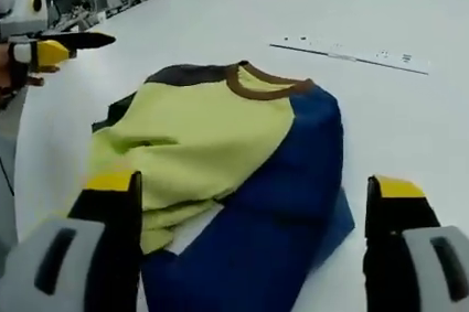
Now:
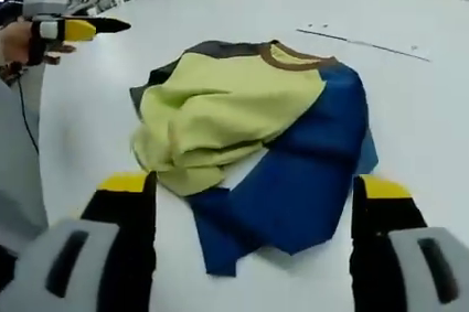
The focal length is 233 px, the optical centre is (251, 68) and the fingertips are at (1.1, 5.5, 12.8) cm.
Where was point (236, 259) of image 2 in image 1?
out of view
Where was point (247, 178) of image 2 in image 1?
[196, 241]
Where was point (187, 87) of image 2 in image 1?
[136, 132]
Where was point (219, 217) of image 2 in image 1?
[164, 287]
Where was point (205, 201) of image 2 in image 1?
[152, 266]
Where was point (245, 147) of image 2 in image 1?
[193, 206]
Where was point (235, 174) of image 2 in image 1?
[184, 236]
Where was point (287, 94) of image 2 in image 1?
[249, 134]
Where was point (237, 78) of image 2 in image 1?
[196, 115]
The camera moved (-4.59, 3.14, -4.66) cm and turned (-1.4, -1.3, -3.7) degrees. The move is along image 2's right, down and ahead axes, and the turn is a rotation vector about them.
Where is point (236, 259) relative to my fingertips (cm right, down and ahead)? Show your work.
Match in image 1: out of view, so can't triangulate
Depth ≈ 13.3 cm
Right of the camera ≈ -1.1 cm
Down from the camera ≈ 14.6 cm
From the fingertips = (right, down, depth) − fingertips = (-1.1, 14.6, 13.3) − (1.1, 5.5, 12.8) = (-2.2, 9.1, 0.5) cm
Is that point where the fingertips would close? no
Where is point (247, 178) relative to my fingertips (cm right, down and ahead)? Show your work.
Match in image 1: (196, 241)
Lens distortion: too large to triangulate
Depth ≈ 19.8 cm
Right of the camera ≈ -0.3 cm
Down from the camera ≈ 10.1 cm
From the fingertips = (right, down, depth) − fingertips = (-0.3, 10.1, 19.8) − (1.1, 5.5, 12.8) = (-1.4, 4.6, 7.0) cm
Is that point where the fingertips would close? no
